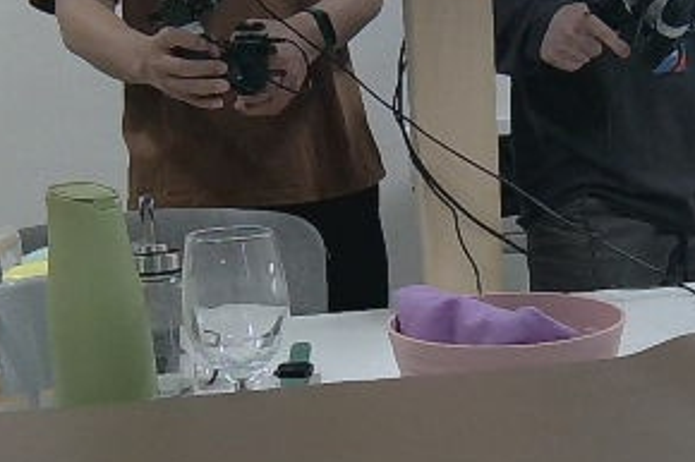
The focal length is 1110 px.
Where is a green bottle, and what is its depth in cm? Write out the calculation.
Location: (97, 293)
Edge pixels: (49, 297), (142, 287)
Apparent size = sqrt((142 - 49)^2 + (297 - 287)^2) = 94 px
True size: about 6.1 cm
Distance = focal length * true size / apparent size = 1110 * 6.1 / 94 = 72.0 cm
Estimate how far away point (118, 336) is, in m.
0.757
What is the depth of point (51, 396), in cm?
82.0
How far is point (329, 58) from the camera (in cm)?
166.4
